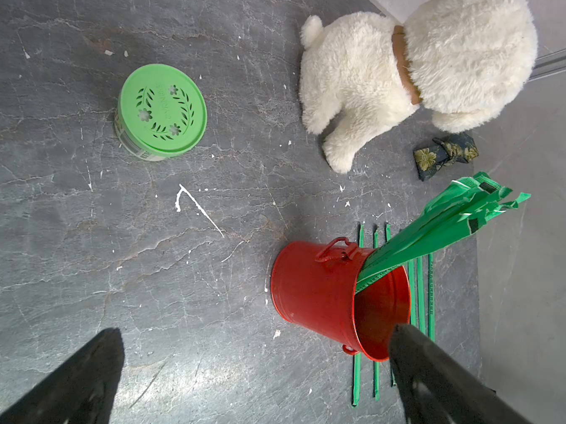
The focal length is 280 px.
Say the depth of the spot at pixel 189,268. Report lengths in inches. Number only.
10.6
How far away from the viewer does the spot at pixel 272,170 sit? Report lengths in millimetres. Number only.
336
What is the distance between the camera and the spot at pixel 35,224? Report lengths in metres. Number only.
0.193
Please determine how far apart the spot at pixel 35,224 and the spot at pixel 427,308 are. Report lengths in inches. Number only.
23.8
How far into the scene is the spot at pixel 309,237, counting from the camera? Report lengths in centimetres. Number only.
37.4
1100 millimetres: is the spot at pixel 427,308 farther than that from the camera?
No
